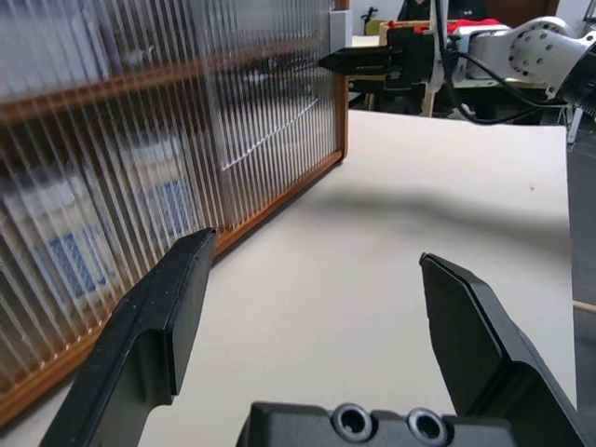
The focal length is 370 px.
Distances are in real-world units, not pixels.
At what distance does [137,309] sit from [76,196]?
0.574 ft

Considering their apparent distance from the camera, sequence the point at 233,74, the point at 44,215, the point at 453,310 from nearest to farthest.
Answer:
1. the point at 453,310
2. the point at 44,215
3. the point at 233,74

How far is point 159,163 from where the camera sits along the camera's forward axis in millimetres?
251

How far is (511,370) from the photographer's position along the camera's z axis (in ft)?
0.226

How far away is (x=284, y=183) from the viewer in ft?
1.246

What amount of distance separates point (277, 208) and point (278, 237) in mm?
59

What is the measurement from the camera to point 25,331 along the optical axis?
0.664 ft

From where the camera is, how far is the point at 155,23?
22.7cm

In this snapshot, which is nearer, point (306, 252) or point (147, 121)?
point (147, 121)

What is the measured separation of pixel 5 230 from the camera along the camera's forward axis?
18.3cm

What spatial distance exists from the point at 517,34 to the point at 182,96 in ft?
0.994

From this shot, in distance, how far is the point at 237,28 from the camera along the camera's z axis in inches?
11.04

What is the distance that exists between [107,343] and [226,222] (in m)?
0.253

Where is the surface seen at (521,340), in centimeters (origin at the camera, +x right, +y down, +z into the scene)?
(4.4, 2.3, 7.2)

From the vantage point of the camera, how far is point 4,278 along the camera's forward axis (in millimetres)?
187

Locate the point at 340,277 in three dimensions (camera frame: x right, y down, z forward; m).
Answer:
(0.034, 0.043, 0.293)

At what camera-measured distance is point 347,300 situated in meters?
0.270

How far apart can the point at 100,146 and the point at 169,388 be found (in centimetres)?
18.7

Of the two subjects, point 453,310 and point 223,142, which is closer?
point 453,310

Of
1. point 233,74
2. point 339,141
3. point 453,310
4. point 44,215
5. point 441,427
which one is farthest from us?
point 339,141

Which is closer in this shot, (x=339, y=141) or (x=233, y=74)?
(x=233, y=74)

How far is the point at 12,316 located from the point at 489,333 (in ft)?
0.750

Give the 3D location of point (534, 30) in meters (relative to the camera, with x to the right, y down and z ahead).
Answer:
(0.210, -0.173, 0.323)
